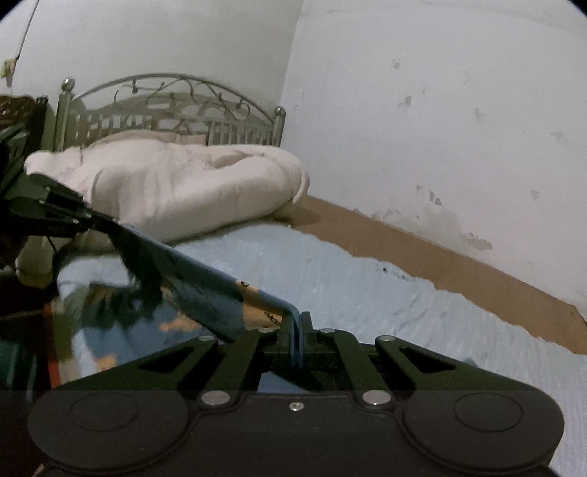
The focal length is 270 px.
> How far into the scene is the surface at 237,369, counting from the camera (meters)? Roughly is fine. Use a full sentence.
The surface at 237,369 sits 0.07 meters from the camera.
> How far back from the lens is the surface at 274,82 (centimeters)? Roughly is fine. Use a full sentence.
The depth of the surface at 274,82 is 173 centimeters.
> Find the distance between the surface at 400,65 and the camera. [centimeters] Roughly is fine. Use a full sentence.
The distance between the lens and the surface at 400,65 is 122 centimeters.
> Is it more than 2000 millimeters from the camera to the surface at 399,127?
no
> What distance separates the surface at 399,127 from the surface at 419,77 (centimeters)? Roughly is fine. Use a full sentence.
The surface at 399,127 and the surface at 419,77 are 33 centimeters apart.
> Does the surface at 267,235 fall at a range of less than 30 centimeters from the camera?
no
